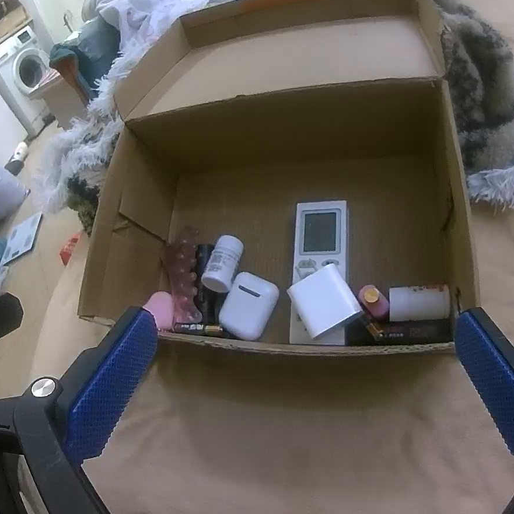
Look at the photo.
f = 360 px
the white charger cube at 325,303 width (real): 41 millimeters
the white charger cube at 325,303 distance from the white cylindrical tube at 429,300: 78 millimeters
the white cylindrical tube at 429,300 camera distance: 251 millimeters
